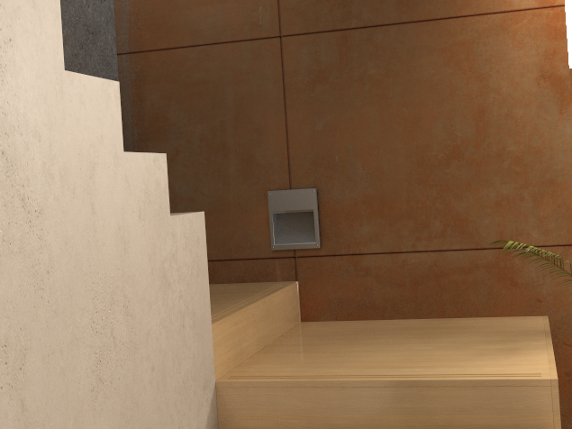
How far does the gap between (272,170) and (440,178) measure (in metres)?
0.74

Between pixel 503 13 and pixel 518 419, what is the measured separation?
5.56 feet

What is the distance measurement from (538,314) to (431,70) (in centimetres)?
110

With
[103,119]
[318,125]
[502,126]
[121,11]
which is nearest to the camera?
[103,119]

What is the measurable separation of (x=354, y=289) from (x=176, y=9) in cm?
149

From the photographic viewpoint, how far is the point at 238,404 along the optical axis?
256 centimetres

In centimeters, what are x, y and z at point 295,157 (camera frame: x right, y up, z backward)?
(4, 25, -350)

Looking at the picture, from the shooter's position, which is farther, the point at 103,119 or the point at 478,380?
the point at 478,380

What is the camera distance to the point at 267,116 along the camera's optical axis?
11.6 ft

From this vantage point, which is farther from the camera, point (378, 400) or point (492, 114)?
point (492, 114)

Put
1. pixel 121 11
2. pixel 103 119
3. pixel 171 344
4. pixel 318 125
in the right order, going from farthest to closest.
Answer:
pixel 121 11, pixel 318 125, pixel 171 344, pixel 103 119

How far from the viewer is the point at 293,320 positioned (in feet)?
11.2

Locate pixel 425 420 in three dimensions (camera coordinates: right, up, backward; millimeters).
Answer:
(417, -613, -2392)

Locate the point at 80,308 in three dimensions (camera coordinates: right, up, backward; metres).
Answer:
(-0.46, -0.21, -1.85)

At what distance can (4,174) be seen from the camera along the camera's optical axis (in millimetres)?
1609

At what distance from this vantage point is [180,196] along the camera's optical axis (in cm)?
367

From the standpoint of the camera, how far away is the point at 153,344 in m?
2.19

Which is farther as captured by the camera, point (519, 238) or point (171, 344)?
point (519, 238)

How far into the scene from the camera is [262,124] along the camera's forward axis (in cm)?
354

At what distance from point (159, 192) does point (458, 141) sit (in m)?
1.51

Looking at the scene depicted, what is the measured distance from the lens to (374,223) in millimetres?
3417

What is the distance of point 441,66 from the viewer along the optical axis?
329cm

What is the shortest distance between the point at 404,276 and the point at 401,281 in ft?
0.09
